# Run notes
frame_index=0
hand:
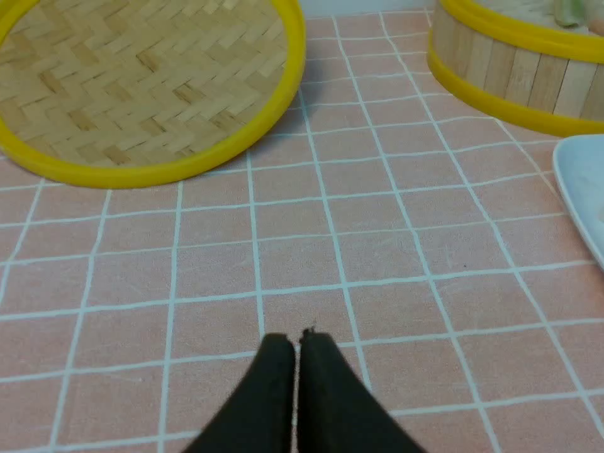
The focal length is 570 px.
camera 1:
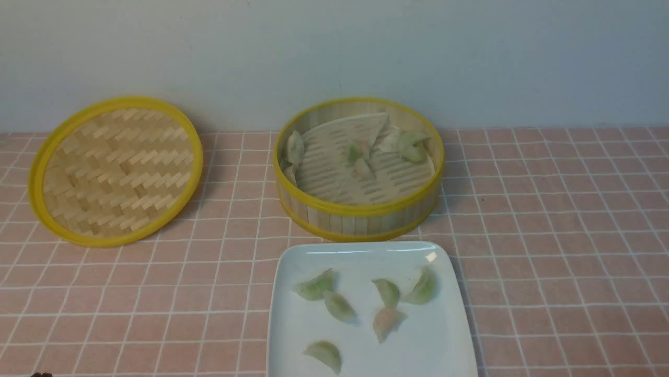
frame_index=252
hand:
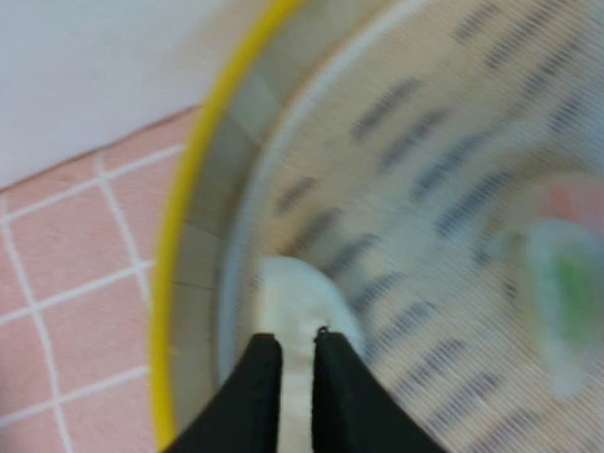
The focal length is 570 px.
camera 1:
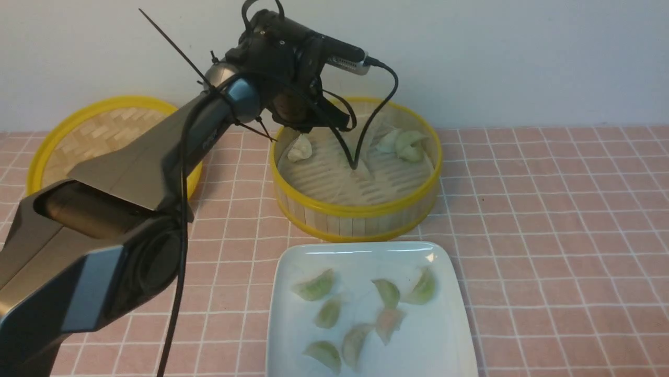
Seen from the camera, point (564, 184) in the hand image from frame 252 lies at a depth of 15.9 centimeters.
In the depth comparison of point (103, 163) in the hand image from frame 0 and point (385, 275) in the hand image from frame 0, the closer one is point (385, 275) in the hand image from frame 0.
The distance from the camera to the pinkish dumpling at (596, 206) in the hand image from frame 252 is 15.6 centimeters.
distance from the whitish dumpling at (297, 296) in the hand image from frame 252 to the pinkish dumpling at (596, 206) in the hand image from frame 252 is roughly 8.8 centimeters
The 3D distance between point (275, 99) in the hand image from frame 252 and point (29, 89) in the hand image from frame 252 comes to 8.1 centimeters.
